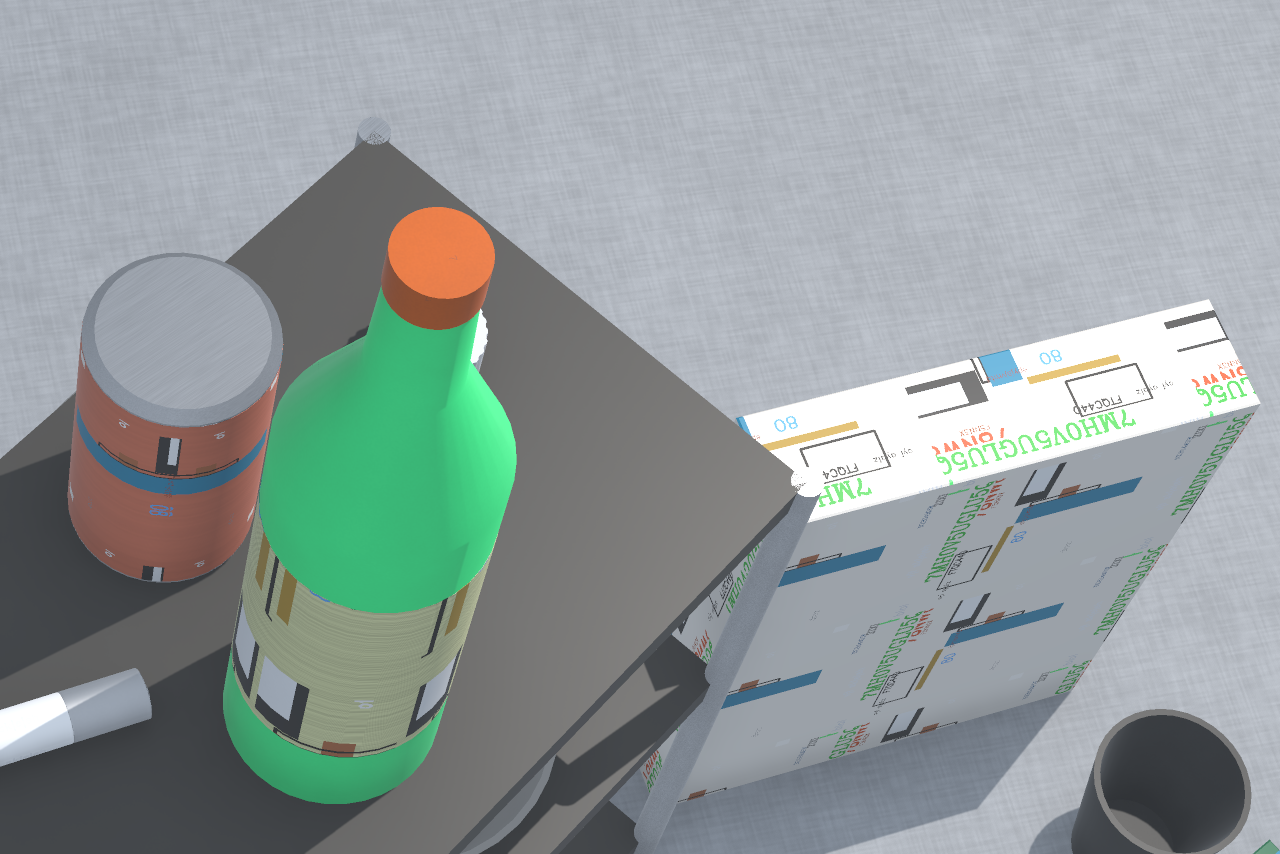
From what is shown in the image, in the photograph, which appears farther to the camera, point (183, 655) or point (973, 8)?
point (973, 8)

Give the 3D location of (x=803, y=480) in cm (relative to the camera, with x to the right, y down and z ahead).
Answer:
(6.1, 2.0, 134.6)

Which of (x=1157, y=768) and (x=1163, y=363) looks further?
(x=1157, y=768)

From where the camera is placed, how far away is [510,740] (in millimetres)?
1274

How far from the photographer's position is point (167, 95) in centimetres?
180.1

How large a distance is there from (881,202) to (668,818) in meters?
0.39

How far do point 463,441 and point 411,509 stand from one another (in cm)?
2.6

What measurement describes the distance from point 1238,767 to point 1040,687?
4.35 inches

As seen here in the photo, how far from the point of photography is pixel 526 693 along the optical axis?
1284 millimetres

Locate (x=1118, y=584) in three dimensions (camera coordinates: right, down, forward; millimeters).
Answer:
(213, 70, 1618)

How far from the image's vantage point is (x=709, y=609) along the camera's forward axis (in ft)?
5.00

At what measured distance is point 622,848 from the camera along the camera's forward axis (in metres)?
1.63

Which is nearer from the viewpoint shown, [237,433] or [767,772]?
[237,433]

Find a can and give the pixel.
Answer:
(172, 415)

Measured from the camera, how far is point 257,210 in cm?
177.8

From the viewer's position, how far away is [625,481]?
133.2 cm

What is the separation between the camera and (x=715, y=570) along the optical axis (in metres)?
1.32

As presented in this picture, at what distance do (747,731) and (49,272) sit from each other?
1.353 ft

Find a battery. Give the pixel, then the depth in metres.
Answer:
[73, 715], 1.230 metres
